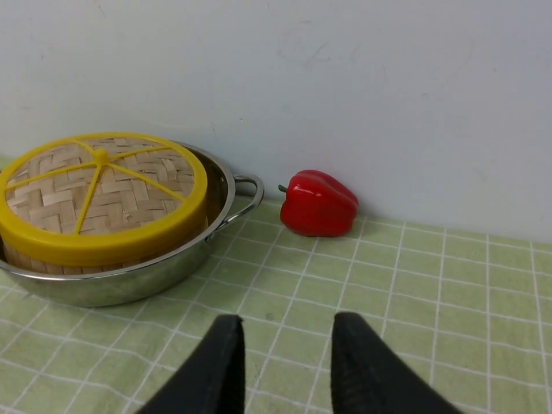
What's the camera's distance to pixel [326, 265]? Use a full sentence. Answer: The distance between the camera and pixel [326, 265] comes out to 59.0 cm.
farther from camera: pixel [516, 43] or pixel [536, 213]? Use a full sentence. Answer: Measured from the camera, the farther of pixel [516, 43] and pixel [536, 213] is pixel [536, 213].
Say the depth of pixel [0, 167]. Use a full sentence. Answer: Looking through the camera, pixel [0, 167] is about 77.2 cm away.
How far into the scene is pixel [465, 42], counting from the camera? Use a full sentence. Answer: Along the camera's viewing axis, pixel [465, 42] is 52.4 cm out.
